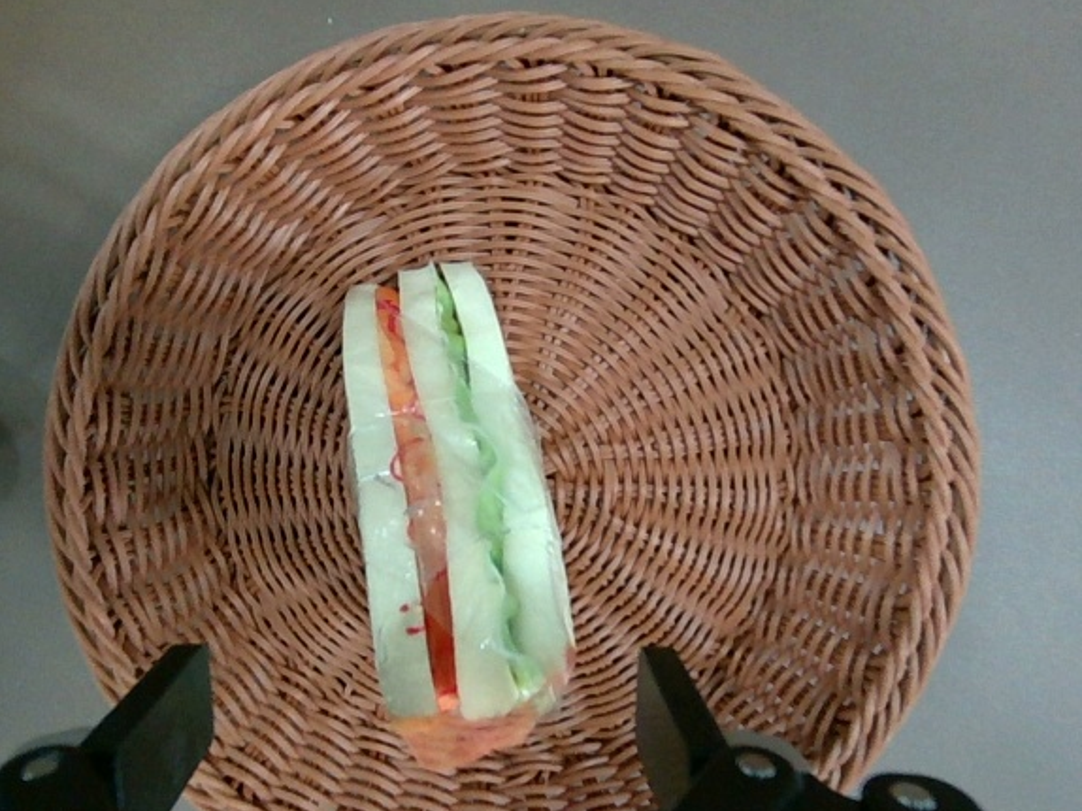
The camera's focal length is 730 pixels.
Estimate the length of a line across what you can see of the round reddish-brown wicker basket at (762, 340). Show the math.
Real size ≈ 29.0 cm
Edges: (46, 441), (977, 441)
Size in pixels = 977 − 46 = 931 px
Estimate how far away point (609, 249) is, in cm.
25.9
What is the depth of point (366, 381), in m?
0.212
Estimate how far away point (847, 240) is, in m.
0.217
